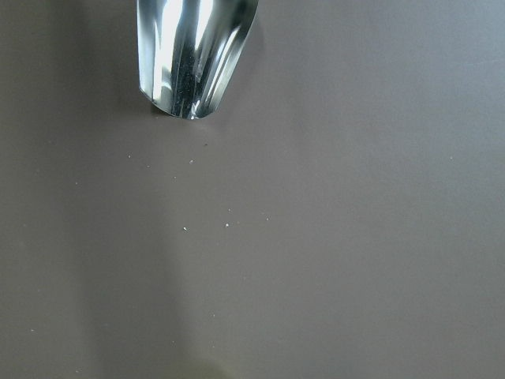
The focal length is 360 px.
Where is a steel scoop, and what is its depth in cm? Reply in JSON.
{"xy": [192, 39], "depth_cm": 30.8}
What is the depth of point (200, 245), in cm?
34.3
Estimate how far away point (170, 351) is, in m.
0.348
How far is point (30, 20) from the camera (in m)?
0.323
